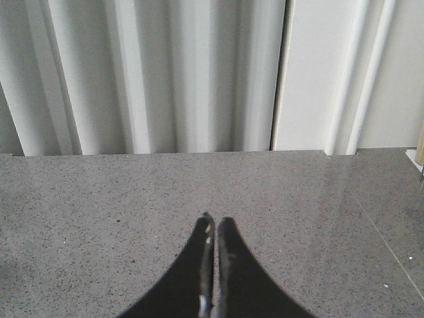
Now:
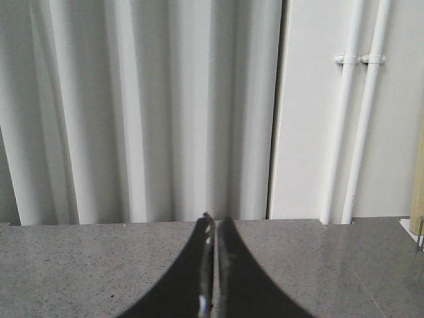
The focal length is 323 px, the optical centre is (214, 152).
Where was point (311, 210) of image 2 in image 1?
[316, 141]
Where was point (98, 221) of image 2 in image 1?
[101, 150]
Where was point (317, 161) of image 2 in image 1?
[325, 90]
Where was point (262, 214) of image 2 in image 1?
[265, 145]
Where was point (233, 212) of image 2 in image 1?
[237, 144]
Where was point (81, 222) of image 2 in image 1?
[84, 152]
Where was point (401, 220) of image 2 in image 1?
[407, 151]
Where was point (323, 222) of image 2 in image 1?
[327, 153]
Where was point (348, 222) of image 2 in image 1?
[352, 152]
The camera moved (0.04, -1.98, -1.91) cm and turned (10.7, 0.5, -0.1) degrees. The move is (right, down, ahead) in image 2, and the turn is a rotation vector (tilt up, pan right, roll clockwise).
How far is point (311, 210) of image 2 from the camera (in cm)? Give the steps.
In image 1: (316, 141)
Lens distortion: small
Without the rotation = (316, 141) rotated by (-10.7, -0.5, 0.1) degrees = (314, 202)
Shift in y = 202 - 210 = -8 px, too small to triangulate
Estimated depth ~ 73.8 cm
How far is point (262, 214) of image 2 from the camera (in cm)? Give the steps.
In image 1: (265, 145)
Lens distortion: small
Without the rotation = (265, 145) rotated by (-10.7, -0.5, 0.1) degrees = (263, 206)
Shift in y = 206 - 214 = -8 px, too small to triangulate
Estimated depth ~ 74.3 cm
